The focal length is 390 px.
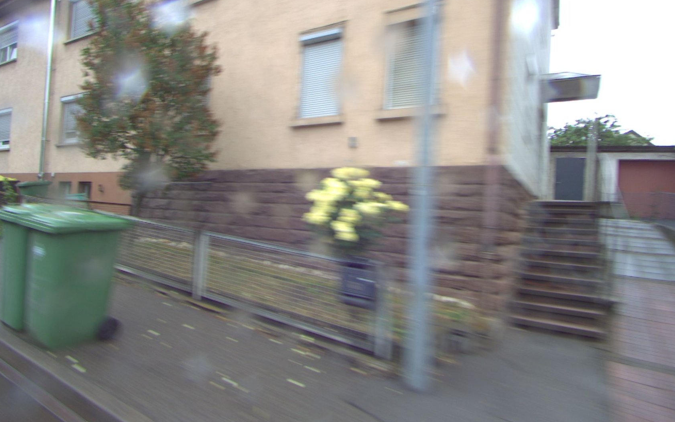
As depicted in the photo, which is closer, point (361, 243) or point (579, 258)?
point (361, 243)

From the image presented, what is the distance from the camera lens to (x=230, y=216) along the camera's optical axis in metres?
7.55

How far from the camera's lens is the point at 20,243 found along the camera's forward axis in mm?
3345

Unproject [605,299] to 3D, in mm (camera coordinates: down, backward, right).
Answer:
(1200, -5562, 3775)

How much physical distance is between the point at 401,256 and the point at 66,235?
411 cm

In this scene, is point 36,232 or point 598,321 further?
point 598,321

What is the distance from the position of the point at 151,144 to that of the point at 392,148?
3439mm

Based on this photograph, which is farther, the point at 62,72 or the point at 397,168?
the point at 62,72

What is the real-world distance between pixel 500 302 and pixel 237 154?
5.27m

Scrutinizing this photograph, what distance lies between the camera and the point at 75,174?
1061 cm

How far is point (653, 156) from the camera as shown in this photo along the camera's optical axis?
14.8m

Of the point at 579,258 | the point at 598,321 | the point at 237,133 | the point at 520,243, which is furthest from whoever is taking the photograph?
the point at 237,133

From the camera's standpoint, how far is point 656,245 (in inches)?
334

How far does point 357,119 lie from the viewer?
6.32 meters

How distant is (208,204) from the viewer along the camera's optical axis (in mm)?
7909

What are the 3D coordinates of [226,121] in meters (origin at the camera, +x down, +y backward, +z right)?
(-1.73, -7.89, -2.22)

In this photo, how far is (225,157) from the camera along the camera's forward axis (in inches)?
307

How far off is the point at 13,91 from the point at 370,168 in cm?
1339

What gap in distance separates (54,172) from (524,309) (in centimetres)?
1236

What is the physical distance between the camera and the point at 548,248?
21.4 ft

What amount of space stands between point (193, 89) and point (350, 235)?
11.7 ft

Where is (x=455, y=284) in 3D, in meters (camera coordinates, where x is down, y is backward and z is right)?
(0.98, -5.42, 1.62)

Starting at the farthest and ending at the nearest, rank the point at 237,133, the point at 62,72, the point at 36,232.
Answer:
1. the point at 62,72
2. the point at 237,133
3. the point at 36,232
